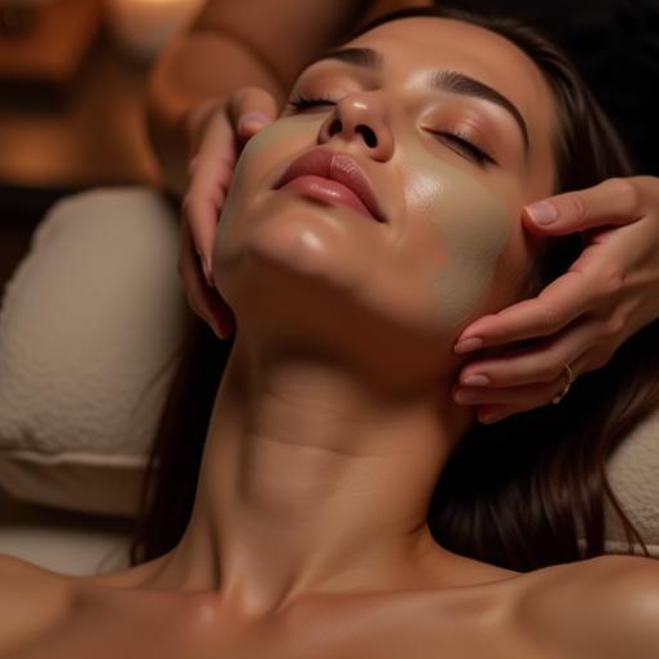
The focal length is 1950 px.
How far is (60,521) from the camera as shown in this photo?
5.13 feet

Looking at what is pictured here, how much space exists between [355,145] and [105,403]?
1.14 feet

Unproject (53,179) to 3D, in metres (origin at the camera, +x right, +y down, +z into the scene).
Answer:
(-0.29, -0.16, 2.07)

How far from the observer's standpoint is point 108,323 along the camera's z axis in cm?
154

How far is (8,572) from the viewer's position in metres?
1.33

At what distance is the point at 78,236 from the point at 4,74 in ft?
2.04

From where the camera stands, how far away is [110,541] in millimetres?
1540

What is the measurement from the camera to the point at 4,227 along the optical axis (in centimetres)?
212

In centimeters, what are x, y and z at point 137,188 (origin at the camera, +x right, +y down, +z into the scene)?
(-17, -12, 168)

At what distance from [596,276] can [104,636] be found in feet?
1.29

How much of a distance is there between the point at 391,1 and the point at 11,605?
1.04 m

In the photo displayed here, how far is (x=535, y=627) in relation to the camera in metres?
1.24

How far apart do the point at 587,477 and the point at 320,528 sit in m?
0.21

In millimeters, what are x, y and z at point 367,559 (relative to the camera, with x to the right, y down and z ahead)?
(25, 153, 1314)

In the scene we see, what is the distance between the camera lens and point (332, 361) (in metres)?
1.29

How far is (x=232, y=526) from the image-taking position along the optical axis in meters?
1.33

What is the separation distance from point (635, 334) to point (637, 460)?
97mm

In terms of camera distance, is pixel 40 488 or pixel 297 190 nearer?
pixel 297 190

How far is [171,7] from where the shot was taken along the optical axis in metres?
2.18

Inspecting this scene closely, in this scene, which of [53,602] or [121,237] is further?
[121,237]

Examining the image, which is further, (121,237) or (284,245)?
(121,237)
